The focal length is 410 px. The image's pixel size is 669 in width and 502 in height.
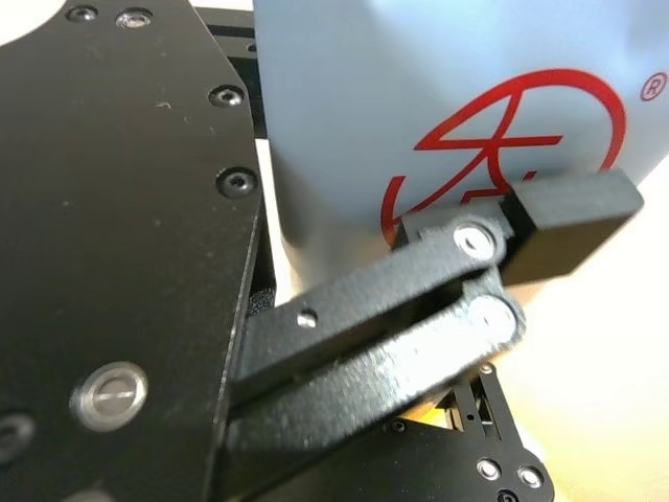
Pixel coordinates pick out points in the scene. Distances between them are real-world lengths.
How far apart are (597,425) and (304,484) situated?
321 mm

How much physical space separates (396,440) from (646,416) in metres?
0.291

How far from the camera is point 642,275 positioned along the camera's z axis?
11.08 inches

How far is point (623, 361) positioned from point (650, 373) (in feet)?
0.057

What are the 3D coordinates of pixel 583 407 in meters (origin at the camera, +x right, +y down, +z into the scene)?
(0.199, 0.126, 0.328)

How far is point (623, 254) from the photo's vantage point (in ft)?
0.936

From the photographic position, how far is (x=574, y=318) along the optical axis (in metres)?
0.317

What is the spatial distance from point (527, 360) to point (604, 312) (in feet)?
0.252

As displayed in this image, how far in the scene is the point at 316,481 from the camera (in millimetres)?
102

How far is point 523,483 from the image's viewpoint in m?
0.107

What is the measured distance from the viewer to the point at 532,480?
10.8 centimetres

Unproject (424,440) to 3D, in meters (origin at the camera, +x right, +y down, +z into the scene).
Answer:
(0.025, 0.053, 0.114)

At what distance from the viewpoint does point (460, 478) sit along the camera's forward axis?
0.107 m

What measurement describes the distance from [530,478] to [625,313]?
24.3 cm

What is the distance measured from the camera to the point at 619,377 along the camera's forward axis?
12.04 inches

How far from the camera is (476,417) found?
130 millimetres

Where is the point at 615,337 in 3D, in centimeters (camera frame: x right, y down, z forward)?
(20.6, 6.4, 30.1)
